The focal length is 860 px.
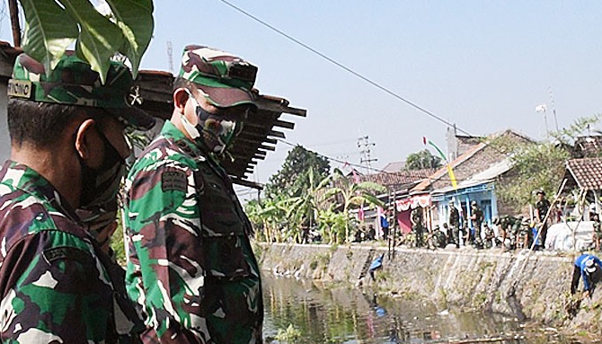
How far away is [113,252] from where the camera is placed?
1851 millimetres

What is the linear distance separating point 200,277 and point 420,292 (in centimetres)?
1879

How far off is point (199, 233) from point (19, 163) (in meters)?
0.81

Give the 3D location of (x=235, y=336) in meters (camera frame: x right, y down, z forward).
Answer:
(-0.17, 0.44, 2.29)

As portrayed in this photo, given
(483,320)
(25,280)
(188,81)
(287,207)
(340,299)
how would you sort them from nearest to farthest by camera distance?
(25,280) < (188,81) < (483,320) < (340,299) < (287,207)

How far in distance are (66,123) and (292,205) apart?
31.0m

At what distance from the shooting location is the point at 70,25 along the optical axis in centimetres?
94

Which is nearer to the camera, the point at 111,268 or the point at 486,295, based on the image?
the point at 111,268

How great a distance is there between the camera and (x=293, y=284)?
27.0 m

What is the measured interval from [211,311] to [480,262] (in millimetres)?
16519

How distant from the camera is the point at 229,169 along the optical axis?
369 inches

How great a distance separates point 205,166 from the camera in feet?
7.84

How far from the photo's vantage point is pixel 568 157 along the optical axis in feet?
76.5

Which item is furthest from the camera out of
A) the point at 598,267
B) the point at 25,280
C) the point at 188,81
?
the point at 598,267

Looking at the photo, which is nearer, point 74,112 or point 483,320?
point 74,112

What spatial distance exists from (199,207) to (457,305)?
53.6ft

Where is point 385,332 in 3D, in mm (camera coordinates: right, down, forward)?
(1477, 2827, 15061)

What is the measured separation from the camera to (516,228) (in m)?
19.3

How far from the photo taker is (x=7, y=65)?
16.4 feet

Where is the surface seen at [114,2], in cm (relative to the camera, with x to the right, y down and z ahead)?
(-21, -19, 94)

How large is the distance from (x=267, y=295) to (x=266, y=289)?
1.61m

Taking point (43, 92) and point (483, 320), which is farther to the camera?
point (483, 320)

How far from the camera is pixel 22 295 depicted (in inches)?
51.2
